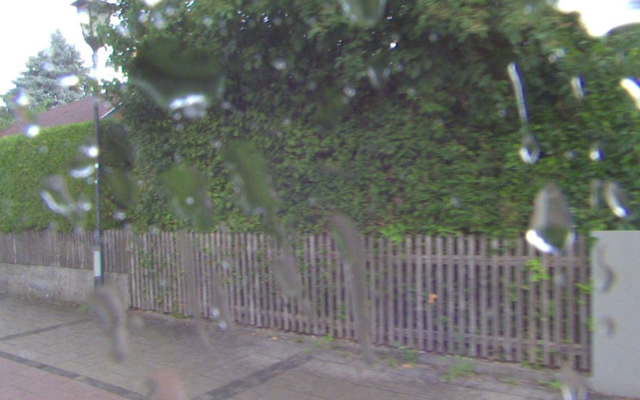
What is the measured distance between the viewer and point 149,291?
7.03m

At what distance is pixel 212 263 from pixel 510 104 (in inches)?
144

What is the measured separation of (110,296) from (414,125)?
4.98 meters

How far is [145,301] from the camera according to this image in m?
7.14

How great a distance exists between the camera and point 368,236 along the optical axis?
17.1ft

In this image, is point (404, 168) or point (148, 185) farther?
point (148, 185)

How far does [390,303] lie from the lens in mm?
4920

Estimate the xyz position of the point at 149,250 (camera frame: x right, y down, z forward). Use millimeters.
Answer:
(-2214, 630, 7077)

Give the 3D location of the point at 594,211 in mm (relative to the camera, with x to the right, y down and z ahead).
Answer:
(2088, 87, 4110)

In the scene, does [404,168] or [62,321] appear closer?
[404,168]

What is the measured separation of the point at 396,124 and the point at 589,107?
1.59 m

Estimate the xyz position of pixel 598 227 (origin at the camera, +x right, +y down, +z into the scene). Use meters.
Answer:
(2.09, 0.20, 4.05)

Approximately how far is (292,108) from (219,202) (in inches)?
59.0

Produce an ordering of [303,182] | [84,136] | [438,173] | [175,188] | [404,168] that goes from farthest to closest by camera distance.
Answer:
1. [84,136]
2. [175,188]
3. [303,182]
4. [404,168]
5. [438,173]

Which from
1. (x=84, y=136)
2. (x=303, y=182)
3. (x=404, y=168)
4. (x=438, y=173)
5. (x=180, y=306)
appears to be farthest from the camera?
(x=84, y=136)

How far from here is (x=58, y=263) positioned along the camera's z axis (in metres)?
8.54

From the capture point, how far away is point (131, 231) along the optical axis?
7231 mm

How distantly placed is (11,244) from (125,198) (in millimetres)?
3299

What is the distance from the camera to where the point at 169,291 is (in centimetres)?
678

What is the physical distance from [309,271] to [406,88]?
6.44 ft

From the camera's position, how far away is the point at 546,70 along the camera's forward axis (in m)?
4.54

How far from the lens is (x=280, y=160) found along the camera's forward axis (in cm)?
582
